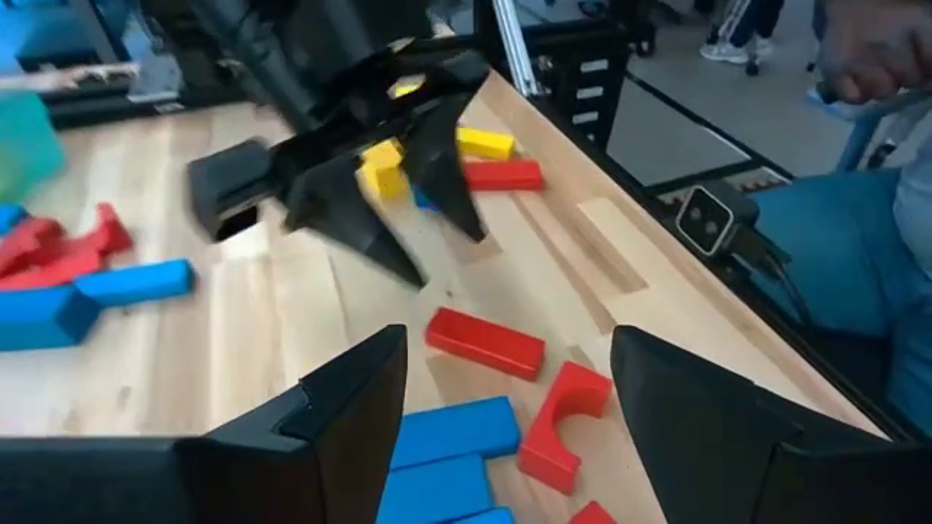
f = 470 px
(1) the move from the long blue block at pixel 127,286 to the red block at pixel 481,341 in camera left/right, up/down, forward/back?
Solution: right 25.2 centimetres / down 3.4 centimetres / back 3.3 centimetres
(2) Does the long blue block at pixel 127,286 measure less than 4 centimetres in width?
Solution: yes
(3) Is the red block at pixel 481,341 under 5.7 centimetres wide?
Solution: yes
